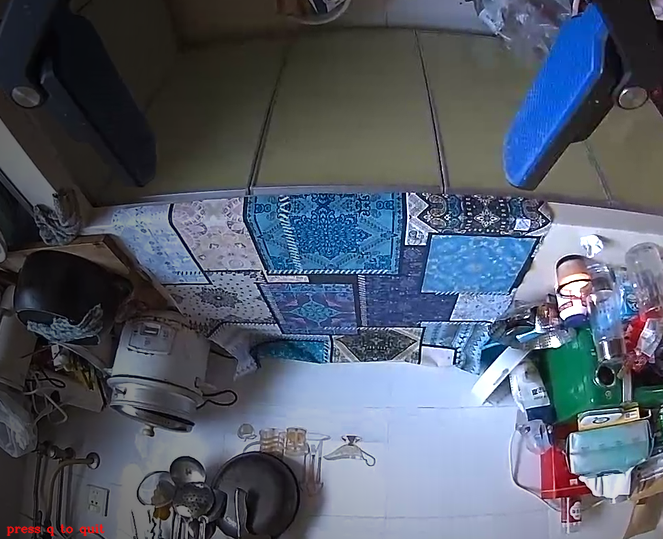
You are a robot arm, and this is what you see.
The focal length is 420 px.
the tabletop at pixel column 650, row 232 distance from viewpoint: 23 inches
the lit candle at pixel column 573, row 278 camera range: 26 inches
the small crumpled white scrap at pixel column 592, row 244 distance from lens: 24 inches
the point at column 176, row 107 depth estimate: 34 inches
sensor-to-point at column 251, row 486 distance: 35 inches
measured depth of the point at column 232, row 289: 34 inches
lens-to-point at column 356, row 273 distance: 31 inches
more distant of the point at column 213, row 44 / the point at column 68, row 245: the point at column 213, row 44
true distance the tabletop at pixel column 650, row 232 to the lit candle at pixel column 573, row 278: 7 inches
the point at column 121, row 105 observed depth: 4 inches
